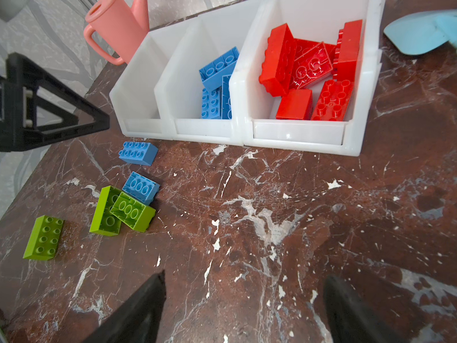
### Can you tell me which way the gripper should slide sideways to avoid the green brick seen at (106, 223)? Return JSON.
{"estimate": "right"}

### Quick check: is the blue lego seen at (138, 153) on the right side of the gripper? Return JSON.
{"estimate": false}

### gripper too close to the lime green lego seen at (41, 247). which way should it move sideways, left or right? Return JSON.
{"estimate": "right"}

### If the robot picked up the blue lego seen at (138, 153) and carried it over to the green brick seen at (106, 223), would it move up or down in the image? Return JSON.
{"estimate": "down"}

